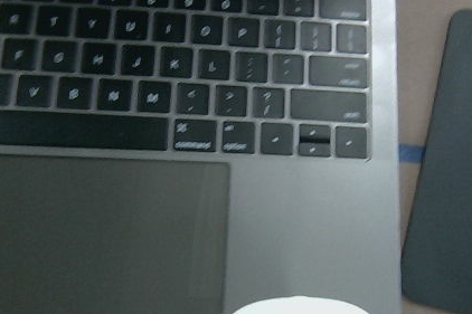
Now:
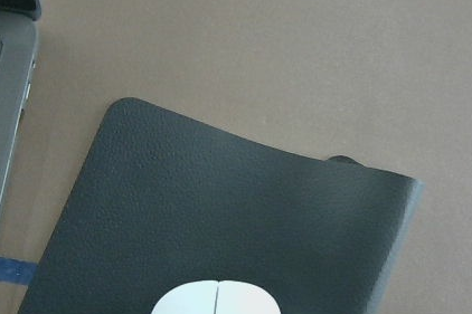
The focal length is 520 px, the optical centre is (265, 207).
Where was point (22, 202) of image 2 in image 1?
[403, 98]
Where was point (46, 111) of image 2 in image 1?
[404, 25]
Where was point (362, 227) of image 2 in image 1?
out of view
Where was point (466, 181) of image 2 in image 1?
out of view
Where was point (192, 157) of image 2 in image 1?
out of view
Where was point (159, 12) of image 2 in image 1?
out of view
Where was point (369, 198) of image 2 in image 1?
out of view
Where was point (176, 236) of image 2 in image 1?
out of view
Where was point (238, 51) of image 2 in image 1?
out of view
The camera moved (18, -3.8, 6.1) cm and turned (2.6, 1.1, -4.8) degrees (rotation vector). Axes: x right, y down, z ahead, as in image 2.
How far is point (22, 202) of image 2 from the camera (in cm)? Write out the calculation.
Same point in image 1: (403, 98)
Lens distortion: small
With the camera's turn undone = (403, 98) rotated by (-2.6, -1.1, 4.8) degrees = (399, 134)
Disparity in x = 399 − 22 = 377 px
Pixels from centre = 399 − 265 = 134 px
Depth = (focal length × move right − pixels from centre × move ahead) / disparity = (520 × 18 − 134 × 6.1) / 377 = (9360 − 817.4) / 377 = 8542.6 / 377 = 22.7 cm
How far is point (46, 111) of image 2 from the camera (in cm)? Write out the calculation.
Same point in image 1: (404, 25)
Lens distortion: small
With the camera's turn undone = (404, 25) rotated by (-2.6, -1.1, 4.8) degrees = (405, 63)
Disparity in x = 405 − 46 = 359 px
Pixels from centre = 405 − 265 = 140 px
Depth = (focal length × move right − pixels from centre × move ahead) / disparity = (520 × 18 − 140 × 6.1) / 359 = (9360 − 854) / 359 = 8506 / 359 = 23.7 cm
